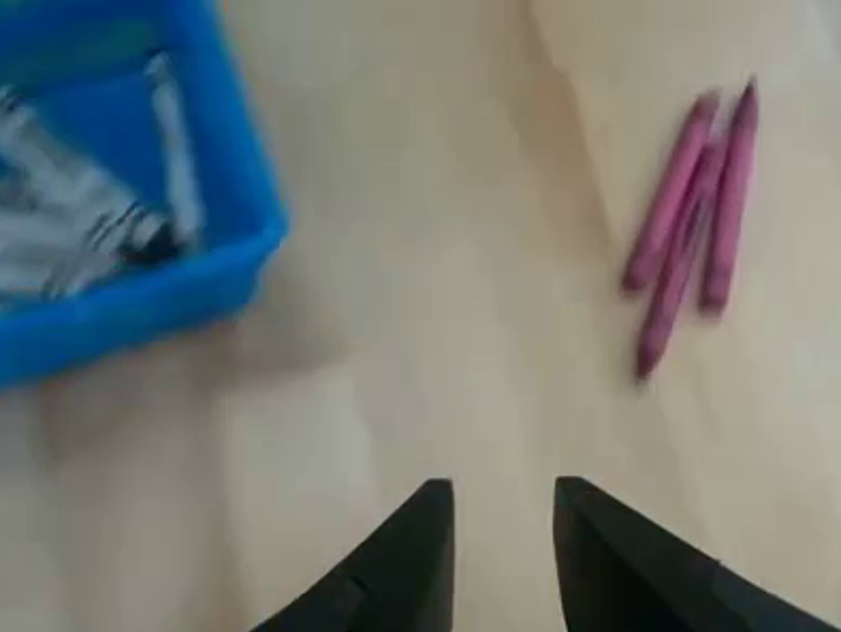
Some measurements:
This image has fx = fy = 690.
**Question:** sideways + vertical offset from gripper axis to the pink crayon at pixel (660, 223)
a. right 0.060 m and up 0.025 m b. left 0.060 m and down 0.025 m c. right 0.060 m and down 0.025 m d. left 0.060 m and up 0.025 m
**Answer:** a

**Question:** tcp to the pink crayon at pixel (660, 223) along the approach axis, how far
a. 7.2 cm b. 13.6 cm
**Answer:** b

